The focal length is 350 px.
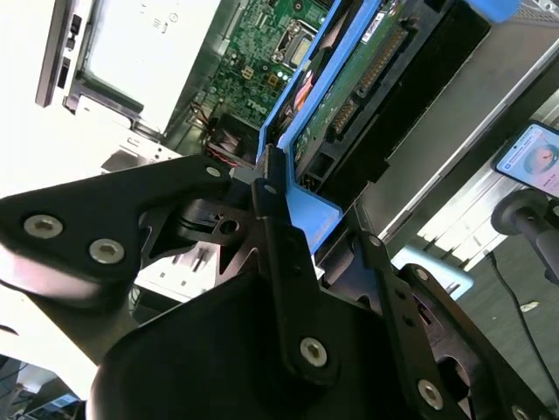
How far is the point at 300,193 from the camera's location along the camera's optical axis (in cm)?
13.3

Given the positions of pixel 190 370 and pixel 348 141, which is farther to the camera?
pixel 348 141

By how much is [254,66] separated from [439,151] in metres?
0.230

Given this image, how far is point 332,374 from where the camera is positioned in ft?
0.215

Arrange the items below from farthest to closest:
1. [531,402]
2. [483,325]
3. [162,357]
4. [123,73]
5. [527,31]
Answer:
1. [483,325]
2. [527,31]
3. [123,73]
4. [531,402]
5. [162,357]

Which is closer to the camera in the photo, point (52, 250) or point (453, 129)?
point (52, 250)

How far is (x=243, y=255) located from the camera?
10.3 cm

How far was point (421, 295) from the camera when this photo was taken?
11.5cm

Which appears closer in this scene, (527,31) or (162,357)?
(162,357)

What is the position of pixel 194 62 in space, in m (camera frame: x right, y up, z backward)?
(-0.068, 0.117, -0.280)

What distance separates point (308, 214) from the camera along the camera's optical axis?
0.452ft

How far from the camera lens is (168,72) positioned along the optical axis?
0.924ft

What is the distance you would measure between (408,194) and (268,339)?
305 millimetres

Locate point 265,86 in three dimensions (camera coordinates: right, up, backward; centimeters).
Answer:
(-1.6, 14.7, -42.2)

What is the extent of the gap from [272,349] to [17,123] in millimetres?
557

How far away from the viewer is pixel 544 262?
18.83 inches

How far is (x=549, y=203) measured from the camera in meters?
0.514

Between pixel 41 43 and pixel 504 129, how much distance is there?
1.228 ft

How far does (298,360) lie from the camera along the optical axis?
0.064 metres

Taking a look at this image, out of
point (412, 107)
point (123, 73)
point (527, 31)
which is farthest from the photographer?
point (527, 31)

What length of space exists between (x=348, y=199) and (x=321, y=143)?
2.7 centimetres

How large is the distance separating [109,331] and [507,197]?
0.586m

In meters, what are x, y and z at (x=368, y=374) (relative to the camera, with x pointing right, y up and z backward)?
(0.020, -0.037, -0.076)
